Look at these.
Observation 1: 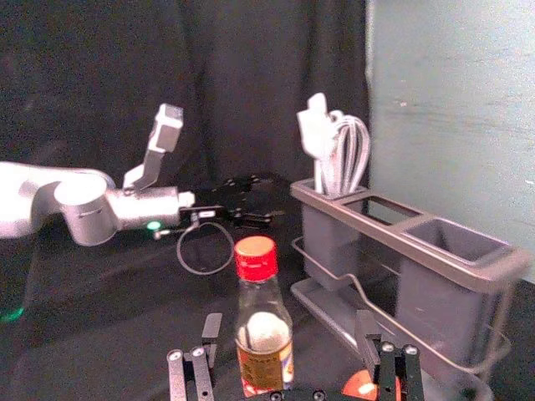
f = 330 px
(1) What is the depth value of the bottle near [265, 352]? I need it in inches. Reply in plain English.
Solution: I'd estimate 9.7 in.
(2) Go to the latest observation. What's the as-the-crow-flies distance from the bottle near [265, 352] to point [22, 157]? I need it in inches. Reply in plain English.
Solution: Looks like 30.0 in.
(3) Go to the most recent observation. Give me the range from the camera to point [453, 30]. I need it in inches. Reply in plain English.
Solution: 28.4 in.
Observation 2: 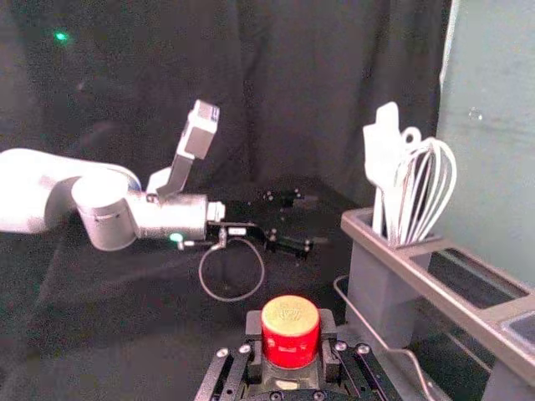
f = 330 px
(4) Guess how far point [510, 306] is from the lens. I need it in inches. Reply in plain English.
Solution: Its depth is about 7.7 in.
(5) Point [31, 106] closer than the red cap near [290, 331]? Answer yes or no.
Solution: No
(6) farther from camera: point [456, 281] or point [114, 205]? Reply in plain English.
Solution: That would be point [456, 281].
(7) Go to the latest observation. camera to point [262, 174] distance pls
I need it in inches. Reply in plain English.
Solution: 34.7 in.
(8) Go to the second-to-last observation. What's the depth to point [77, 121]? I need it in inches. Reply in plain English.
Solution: Roughly 29.4 in.
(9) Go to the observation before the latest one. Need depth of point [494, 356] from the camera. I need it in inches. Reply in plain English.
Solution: Maybe 9.6 in.
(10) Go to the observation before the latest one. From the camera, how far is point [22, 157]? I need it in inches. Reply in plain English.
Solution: Depth: 28.8 in.
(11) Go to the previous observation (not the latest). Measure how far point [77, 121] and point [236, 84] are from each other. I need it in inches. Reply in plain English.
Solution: approx 15.5 in
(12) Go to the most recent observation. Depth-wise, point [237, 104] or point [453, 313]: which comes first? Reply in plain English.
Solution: point [453, 313]
